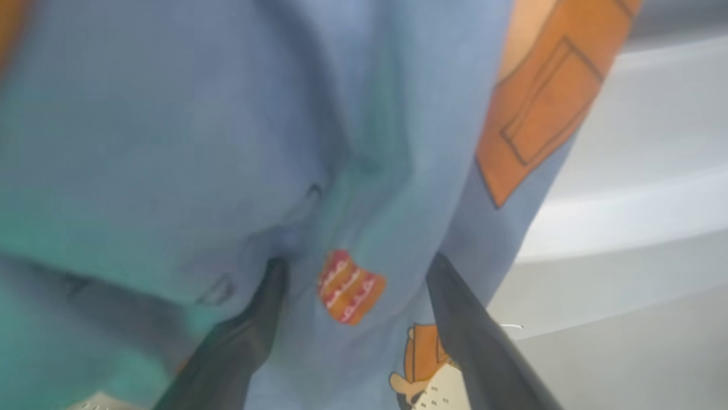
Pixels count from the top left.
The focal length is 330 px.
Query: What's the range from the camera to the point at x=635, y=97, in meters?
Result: Its depth is about 0.107 meters.
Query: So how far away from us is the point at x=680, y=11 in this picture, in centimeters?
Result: The camera is 8.2 centimeters from the point at x=680, y=11.
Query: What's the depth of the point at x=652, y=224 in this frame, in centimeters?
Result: Close to 13.8 centimeters.
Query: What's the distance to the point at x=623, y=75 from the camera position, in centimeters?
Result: 10.1 centimeters from the camera.
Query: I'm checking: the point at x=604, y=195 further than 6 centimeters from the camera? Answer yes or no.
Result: yes
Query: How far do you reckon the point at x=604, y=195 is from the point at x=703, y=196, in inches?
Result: Roughly 1.6 inches.
